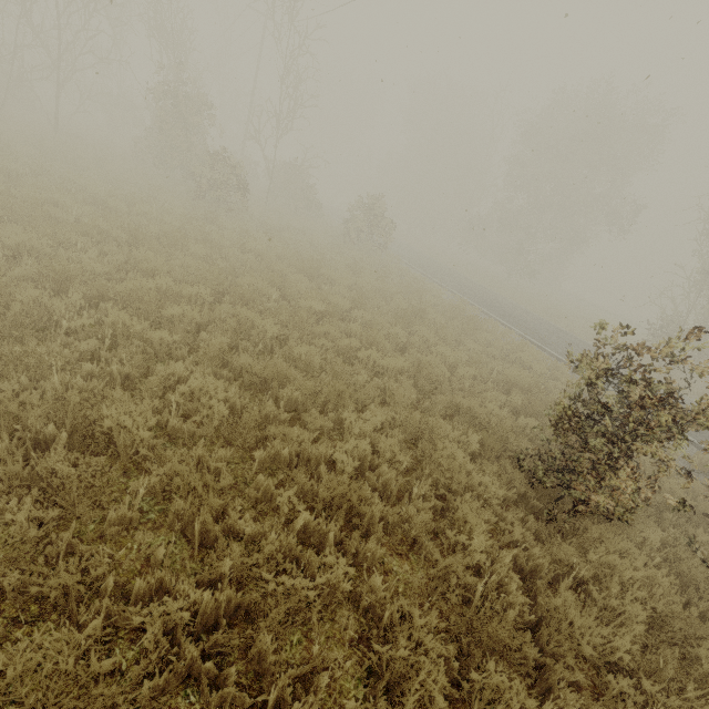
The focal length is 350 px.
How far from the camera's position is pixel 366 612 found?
134 inches

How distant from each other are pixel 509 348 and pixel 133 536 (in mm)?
11470

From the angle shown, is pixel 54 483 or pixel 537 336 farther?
pixel 537 336

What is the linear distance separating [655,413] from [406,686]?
13.0 ft

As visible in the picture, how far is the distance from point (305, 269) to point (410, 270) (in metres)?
9.63

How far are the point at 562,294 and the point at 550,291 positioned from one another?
3.79 m

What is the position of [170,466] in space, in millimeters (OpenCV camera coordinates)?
(-1853, 1129, 3561)

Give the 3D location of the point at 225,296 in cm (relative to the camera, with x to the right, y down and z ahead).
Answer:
(-285, -128, 782)

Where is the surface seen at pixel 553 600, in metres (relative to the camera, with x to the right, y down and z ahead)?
(2.02, 2.50, 3.60)

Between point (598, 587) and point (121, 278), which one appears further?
point (121, 278)

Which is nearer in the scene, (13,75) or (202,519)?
(202,519)

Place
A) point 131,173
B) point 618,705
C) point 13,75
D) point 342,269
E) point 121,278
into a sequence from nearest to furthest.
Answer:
point 618,705 → point 121,278 → point 342,269 → point 131,173 → point 13,75

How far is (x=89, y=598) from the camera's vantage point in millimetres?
2760

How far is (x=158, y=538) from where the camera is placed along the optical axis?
10.9 feet

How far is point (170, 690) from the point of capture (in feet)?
8.13

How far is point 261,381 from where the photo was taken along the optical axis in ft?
18.6

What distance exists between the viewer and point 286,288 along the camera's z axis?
955cm

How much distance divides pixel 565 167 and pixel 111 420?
32.9 meters

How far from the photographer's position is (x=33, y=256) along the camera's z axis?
6.54 m

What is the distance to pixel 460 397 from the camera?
22.6ft

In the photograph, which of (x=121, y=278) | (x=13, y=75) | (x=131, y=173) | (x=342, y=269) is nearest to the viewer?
(x=121, y=278)

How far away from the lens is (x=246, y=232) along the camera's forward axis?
43.6 feet

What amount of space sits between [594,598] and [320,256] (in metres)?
13.1
